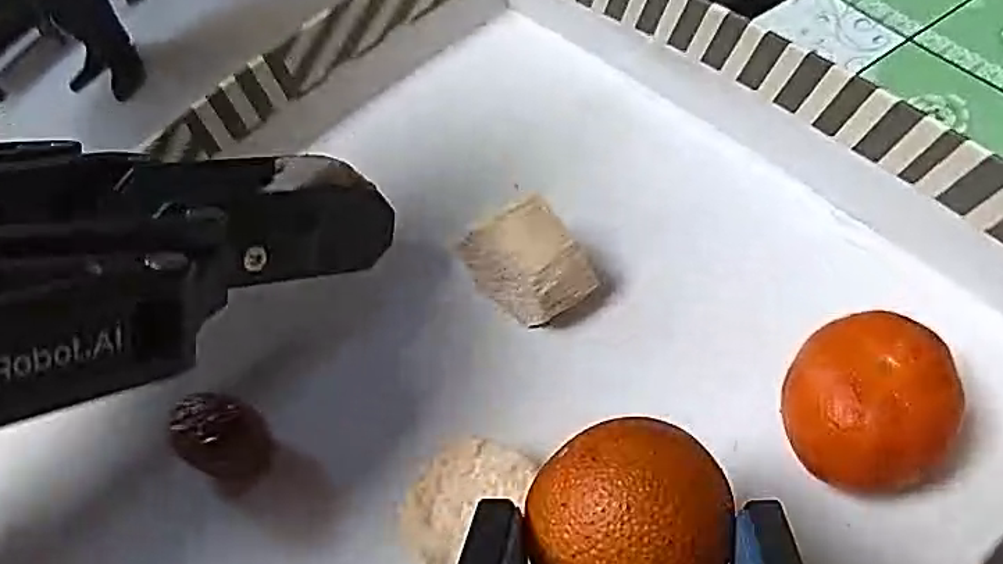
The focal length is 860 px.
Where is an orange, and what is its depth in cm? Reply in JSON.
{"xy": [871, 392], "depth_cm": 13.7}
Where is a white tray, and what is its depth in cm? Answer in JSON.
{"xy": [741, 185], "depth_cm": 20.2}
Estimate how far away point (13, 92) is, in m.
2.780
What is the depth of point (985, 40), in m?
0.230
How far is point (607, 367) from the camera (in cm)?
18.1
